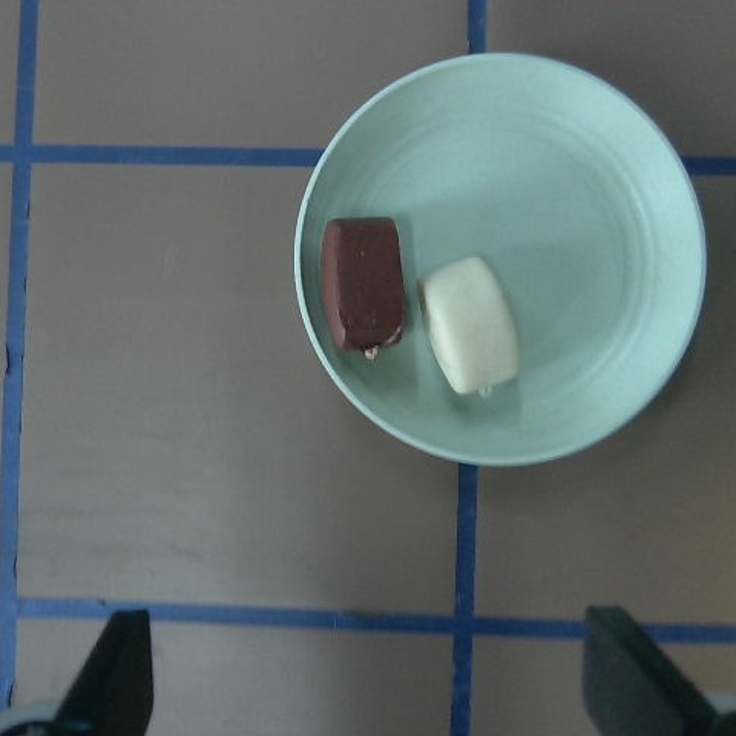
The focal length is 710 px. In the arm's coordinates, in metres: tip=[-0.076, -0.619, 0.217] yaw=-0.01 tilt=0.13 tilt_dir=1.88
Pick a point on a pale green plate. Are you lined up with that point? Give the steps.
Pale green plate: pixel (509, 160)
Where the gripper would land: (349, 487)
Offset right in the image ~ 0.084 m
Offset up in the image ~ 0.169 m
Image right, in the arm's axes = (cos(yaw), sin(yaw)) = (cos(-0.01), sin(-0.01)) = (1.000, -0.010)
Image up, in the arm's axes = (-sin(yaw), cos(yaw)) = (0.010, 1.000)
Move = offset right * image right + offset up * image up = 0.084 * (1.000, -0.010) + 0.169 * (0.010, 1.000) = (0.086, 0.168) m
Target = tip + move = (-0.076, -0.619) + (0.086, 0.168) = (0.010, -0.451) m
Distance to move = sqrt(0.086**2 + 0.168**2) = 0.189 m
Lined up (within 0.02 m)? 0.189 >= 0.02, so no
